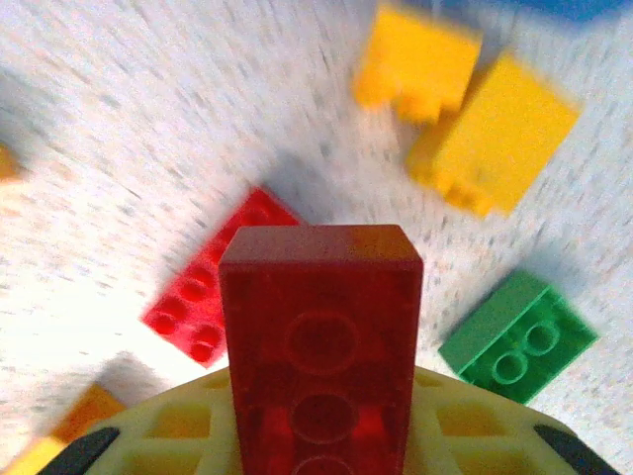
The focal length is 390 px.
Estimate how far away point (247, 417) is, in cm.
6.2
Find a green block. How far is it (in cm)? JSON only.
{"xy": [524, 335], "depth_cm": 14.2}
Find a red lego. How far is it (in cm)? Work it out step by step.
Pixel: (321, 299)
Edges: (228, 350), (414, 350)
Size in the image = 414 - 228 = 186 px
Actual size ≈ 3.0 cm
Distance = focal length × actual size / size in the image = 390 × 3.0 / 186 = 6.3 cm
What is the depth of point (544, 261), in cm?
16.1
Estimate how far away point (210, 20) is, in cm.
13.2
